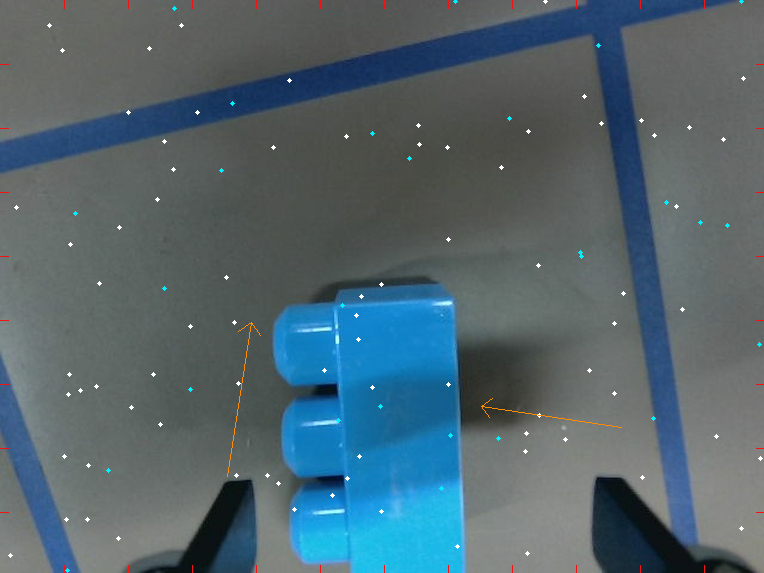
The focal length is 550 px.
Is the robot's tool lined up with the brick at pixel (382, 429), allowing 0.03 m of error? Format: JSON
{"result": true}
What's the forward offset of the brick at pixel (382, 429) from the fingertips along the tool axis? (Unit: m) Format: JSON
{"result_m": 0.019}
